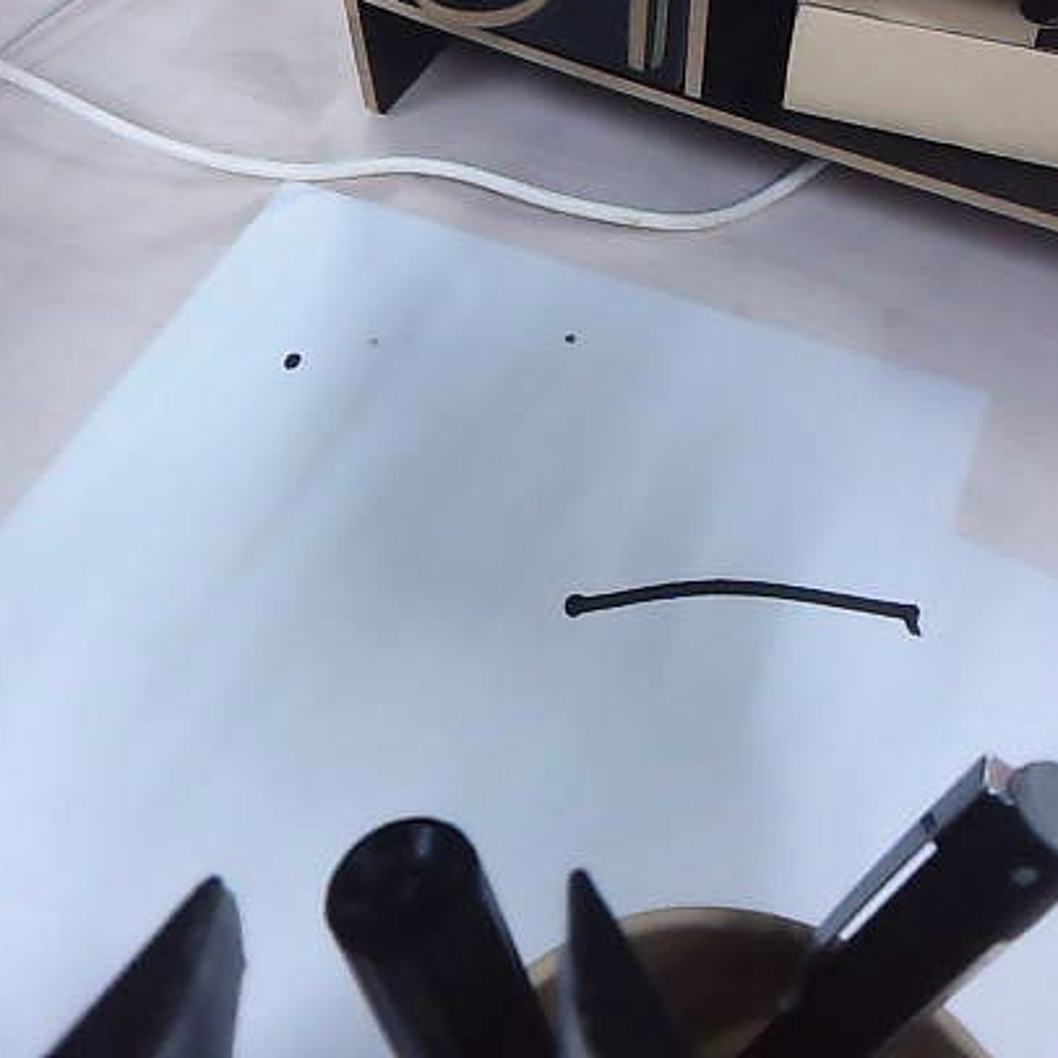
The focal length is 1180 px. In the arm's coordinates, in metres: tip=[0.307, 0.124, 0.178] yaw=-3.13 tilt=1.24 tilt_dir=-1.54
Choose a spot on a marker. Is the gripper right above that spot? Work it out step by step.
Marker: at (428, 942)
Where the gripper would land: (429, 950)
Error right in the image ≈ 0.000 m
Error up in the image ≈ 0.001 m
Image right, in the arm's axes = (cos(yaw), sin(yaw)) = (cos(-3.13), sin(-3.13)) = (-1.000, -0.012)
Image up, in the arm's axes = (-sin(yaw), cos(yaw)) = (0.012, -1.000)
Move = error right × image right + error up × image up = 0.000 × (-1.000, -0.012) + 0.001 × (0.012, -1.000) = (0.000, -0.001) m
New position = tip + move = (0.307, 0.124) + (0.000, -0.001) = (0.307, 0.123) m
Distance to move = √(0.000² + (-0.001)²) = 0.001 m
Lined up (within 0.02 m)? 0.001 < 0.02, so yes
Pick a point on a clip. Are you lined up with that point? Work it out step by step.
Clip: at (947, 816)
Where the gripper would land: (429, 950)
Error right in the image ≈ 0.050 m
Error up in the image ≈ 0.014 m
Image right, in the arm's axes = (cos(yaw), sin(yaw)) = (cos(-3.13), sin(-3.13)) = (-1.000, -0.012)
Image up, in the arm's axes = (-sin(yaw), cos(yaw)) = (0.012, -1.000)
Move = error right × image right + error up × image up = 0.050 × (-1.000, -0.012) + 0.014 × (0.012, -1.000) = (-0.050, -0.015) m
New position = tip + move = (0.307, 0.124) + (-0.050, -0.015) = (0.257, 0.109) m
Distance to move = √((-0.050)² + (-0.015)²) = 0.052 m
Lined up (within 0.02 m)? 0.052 ≥ 0.02, so no
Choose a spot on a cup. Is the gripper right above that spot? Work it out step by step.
Cup: at (712, 955)
Where the gripper would land: (429, 950)
Error right in the image ≈ 0.030 m
Error up in the image ≈ 0.013 m
Image right, in the arm's axes = (cos(yaw), sin(yaw)) = (cos(-3.13), sin(-3.13)) = (-1.000, -0.012)
Image up, in the arm's axes = (-sin(yaw), cos(yaw)) = (0.012, -1.000)
Move = error right × image right + error up × image up = 0.030 × (-1.000, -0.012) + 0.013 × (0.012, -1.000) = (-0.030, -0.013) m
New position = tip + move = (0.307, 0.124) + (-0.030, -0.013) = (0.277, 0.111) m
Distance to move = √((-0.030)² + (-0.013)²) = 0.033 m
Lined up (within 0.02 m)? 0.033 ≥ 0.02, so no
